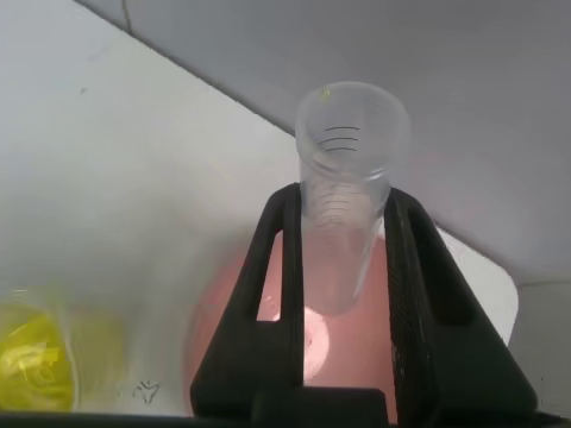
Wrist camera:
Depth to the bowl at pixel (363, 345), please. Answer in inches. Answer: 10.2 inches
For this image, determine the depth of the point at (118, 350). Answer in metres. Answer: 0.244 metres
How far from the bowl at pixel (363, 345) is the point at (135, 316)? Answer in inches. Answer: 6.0 inches
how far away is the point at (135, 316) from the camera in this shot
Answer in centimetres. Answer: 25.2 centimetres
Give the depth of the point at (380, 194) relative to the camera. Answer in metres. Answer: 0.112 metres
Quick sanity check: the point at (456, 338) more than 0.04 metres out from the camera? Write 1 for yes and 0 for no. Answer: 1
